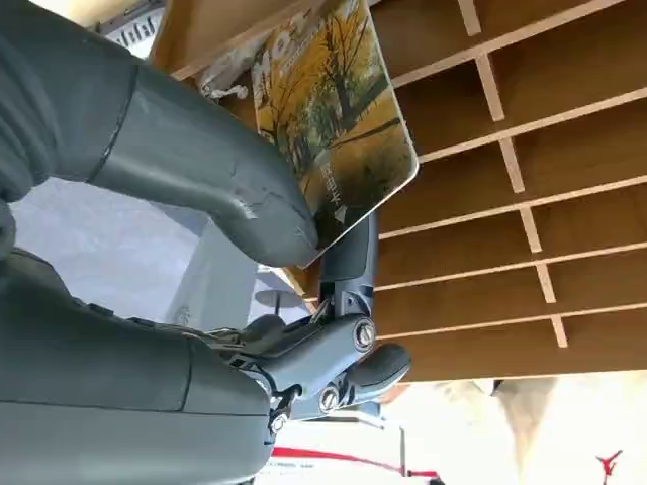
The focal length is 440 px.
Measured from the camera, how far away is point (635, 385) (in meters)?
0.761

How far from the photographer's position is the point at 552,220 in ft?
0.577

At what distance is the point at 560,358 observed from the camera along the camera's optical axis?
22.2cm

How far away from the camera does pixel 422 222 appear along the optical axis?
170 millimetres

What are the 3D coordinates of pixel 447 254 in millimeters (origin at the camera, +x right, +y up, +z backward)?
(54, -5, -191)

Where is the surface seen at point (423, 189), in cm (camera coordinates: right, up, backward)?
(4.0, 2.1, -17.8)

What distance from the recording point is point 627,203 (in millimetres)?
166

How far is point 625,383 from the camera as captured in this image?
2.493 feet

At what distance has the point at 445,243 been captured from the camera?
19.4 cm

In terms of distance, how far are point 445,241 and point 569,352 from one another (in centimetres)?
9.5

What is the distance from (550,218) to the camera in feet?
0.579

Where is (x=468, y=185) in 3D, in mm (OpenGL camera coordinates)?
(56, 22, -169)

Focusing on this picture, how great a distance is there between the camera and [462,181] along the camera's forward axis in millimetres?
171
